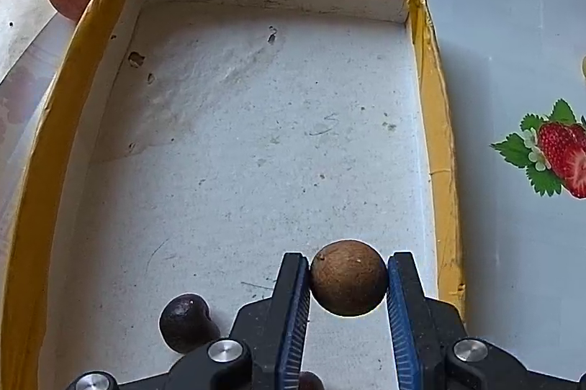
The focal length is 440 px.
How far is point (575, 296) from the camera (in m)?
0.220
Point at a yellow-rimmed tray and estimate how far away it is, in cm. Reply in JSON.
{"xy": [242, 106], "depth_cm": 24.1}
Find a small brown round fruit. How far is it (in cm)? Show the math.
Pixel: (350, 275)
Edge pixels: (349, 239), (349, 316)
Span in the image = 316 − 239 = 77 px
Physical span ≈ 2.0 cm
Depth = focal length × physical span ÷ span in the image = 440 × 2.0 ÷ 77 = 11.4 cm
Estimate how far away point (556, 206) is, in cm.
24.7
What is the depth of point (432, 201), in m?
0.223
